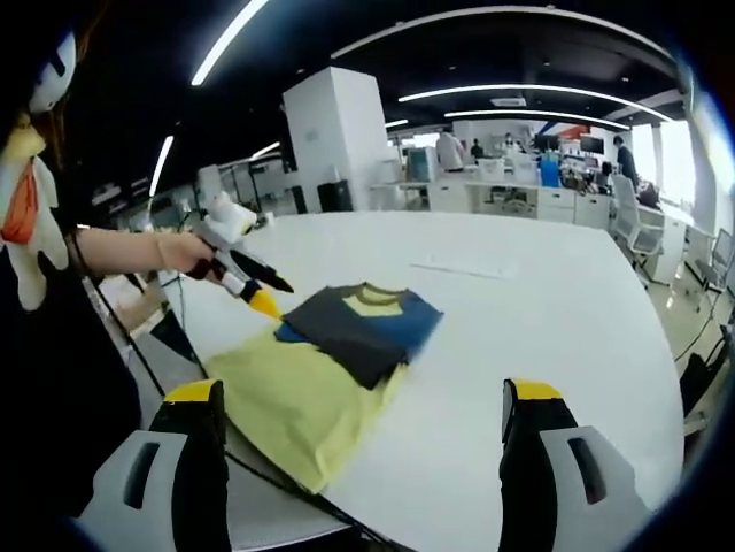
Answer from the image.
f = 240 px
Query: Which one's further back, the point at [443, 428] or the point at [183, 128]?
Result: The point at [183, 128].
Query: For this image, is the camera closer to the point at [286, 347] or not, when compared with the point at [485, 108]?
Result: Yes.
Query: I'm trying to figure out how much farther back the point at [449, 115] is than the point at [503, 107]. Any idea? A rough figure will do.
Result: 0.9 m.
Query: How far from the camera would you say the point at [310, 205] is? A rough figure will do.
Result: 3.6 m.
Query: What's the straight distance from the point at [503, 107] over to the point at [310, 205]? A rough figure will do.
Result: 5.5 m.
